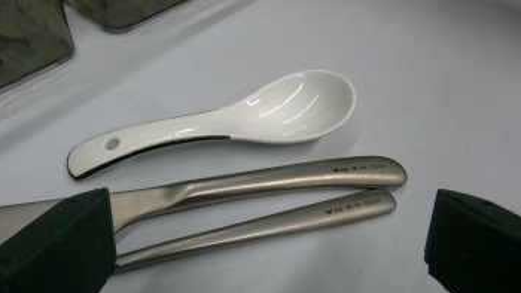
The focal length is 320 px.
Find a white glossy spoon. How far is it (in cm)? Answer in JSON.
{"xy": [299, 107], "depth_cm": 16.1}
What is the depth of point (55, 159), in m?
0.137
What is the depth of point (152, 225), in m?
0.127
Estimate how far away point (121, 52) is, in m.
0.184
